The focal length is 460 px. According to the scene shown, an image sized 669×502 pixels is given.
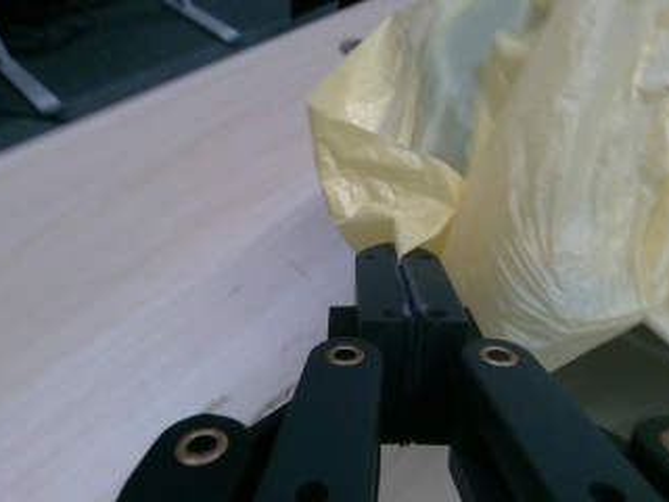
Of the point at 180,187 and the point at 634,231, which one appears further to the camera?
the point at 180,187

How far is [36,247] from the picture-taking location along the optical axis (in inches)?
13.65

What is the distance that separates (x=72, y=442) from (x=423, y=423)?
0.824 feet

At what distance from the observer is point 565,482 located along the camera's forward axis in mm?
48

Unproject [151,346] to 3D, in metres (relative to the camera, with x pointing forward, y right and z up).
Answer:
(0.297, -0.118, -0.061)

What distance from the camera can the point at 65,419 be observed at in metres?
0.267

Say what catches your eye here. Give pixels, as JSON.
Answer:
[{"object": "bag", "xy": [588, 157]}]

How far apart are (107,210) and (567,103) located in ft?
1.172

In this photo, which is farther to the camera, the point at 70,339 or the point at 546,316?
the point at 70,339

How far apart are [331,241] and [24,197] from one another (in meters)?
0.255

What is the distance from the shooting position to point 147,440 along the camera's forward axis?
26.0 centimetres

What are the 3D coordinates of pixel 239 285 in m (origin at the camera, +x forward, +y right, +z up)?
(0.328, -0.068, -0.025)

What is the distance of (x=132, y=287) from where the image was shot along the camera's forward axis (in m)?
0.326

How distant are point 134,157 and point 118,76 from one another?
1.574 metres

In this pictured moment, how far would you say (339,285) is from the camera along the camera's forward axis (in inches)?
13.00

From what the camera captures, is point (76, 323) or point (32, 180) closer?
point (76, 323)

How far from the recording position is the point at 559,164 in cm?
10.9

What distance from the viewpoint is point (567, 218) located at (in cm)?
11.2
